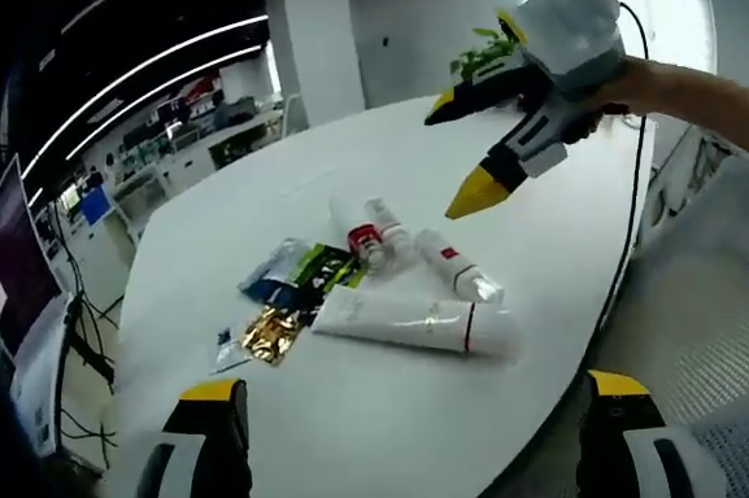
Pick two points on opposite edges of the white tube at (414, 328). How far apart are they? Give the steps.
Physical size ≈ 4.1 cm
Endpoints: (412, 345), (418, 300)
Size in pixels = √((418 − 412)² + (345 − 300)²) = 45 px
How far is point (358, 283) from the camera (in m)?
0.308
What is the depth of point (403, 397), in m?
0.201
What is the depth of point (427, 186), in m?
0.474
